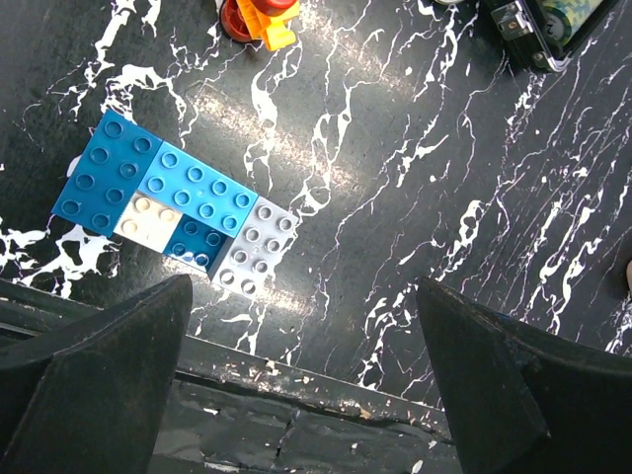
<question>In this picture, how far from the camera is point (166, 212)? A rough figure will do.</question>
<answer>24 cm from the camera.</answer>
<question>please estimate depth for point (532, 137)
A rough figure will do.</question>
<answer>Close to 37 cm.</answer>
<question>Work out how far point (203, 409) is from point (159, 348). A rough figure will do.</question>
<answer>22 cm or so.</answer>
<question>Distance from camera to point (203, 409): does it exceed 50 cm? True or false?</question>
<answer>false</answer>
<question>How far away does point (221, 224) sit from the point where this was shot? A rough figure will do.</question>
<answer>24 cm.</answer>
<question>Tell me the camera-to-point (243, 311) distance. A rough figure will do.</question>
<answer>30 cm, roughly.</answer>
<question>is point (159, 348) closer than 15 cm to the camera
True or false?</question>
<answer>true</answer>
